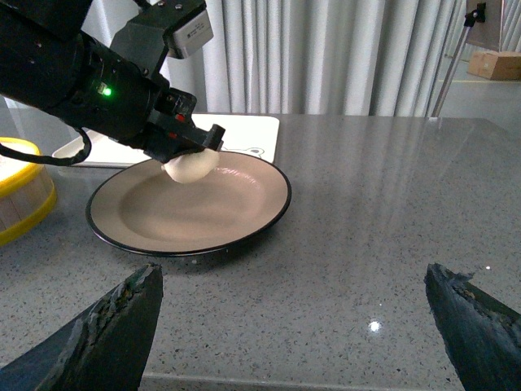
Question: camera frame is x right, y down, z forward. where is the bun, in mm?
Answer: (-66, -31, 306)

